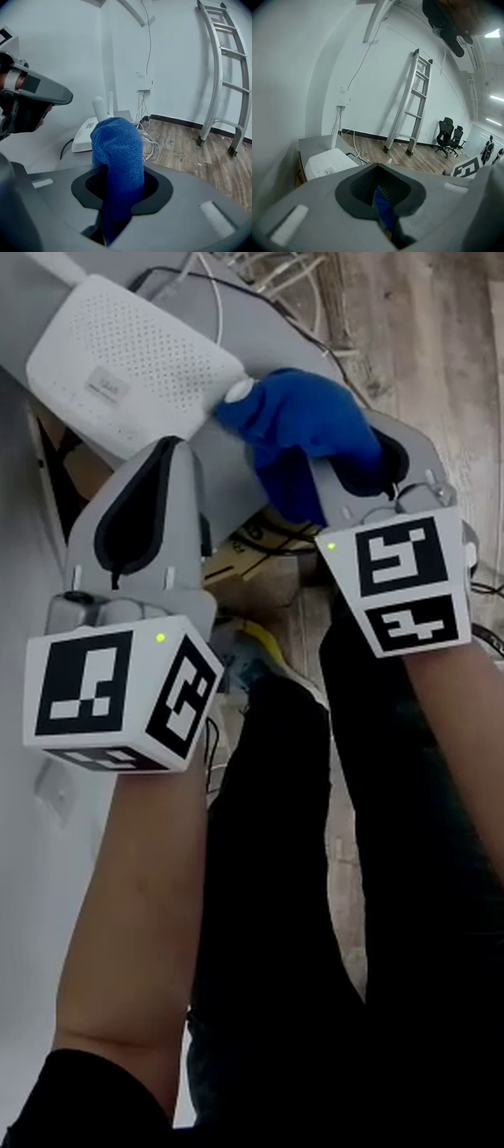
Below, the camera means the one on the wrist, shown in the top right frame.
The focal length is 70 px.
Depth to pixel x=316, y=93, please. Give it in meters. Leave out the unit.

0.314

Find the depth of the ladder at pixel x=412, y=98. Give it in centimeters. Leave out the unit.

134.8

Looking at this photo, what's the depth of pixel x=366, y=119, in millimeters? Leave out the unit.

1218

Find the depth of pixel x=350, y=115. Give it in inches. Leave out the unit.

43.7

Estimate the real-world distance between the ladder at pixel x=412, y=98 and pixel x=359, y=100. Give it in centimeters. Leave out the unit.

101.6

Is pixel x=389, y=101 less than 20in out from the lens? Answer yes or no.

no

